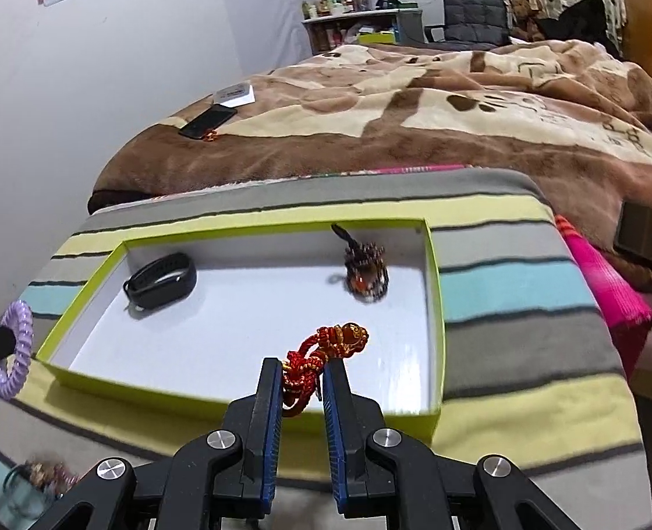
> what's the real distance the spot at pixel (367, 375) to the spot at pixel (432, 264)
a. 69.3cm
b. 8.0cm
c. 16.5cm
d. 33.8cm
b.
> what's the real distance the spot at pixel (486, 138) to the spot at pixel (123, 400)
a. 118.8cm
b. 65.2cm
b.
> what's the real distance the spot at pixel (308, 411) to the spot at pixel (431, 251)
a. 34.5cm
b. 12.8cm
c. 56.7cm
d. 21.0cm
b.
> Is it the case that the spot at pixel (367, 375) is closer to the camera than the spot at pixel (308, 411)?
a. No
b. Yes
a.
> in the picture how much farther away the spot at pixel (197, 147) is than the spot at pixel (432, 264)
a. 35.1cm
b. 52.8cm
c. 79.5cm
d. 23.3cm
b.
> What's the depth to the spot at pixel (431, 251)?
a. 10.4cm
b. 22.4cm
b.
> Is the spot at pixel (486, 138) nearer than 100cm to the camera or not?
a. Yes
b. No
a.
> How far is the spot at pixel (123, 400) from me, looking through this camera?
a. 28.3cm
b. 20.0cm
b.
